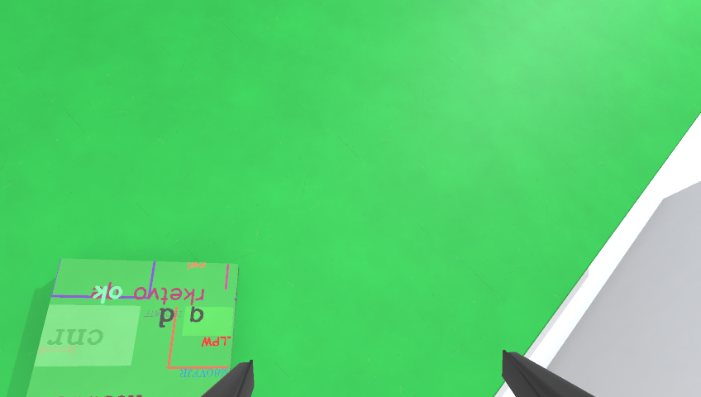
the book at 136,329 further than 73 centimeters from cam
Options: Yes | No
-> No
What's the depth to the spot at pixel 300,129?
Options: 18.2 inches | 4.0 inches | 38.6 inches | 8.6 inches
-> 18.2 inches
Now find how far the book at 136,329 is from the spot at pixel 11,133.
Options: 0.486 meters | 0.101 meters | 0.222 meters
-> 0.222 meters
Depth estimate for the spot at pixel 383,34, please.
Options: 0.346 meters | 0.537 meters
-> 0.537 meters
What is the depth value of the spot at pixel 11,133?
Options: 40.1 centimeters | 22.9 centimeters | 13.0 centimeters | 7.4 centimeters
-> 40.1 centimeters
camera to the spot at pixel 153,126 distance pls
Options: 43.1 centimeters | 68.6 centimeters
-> 43.1 centimeters
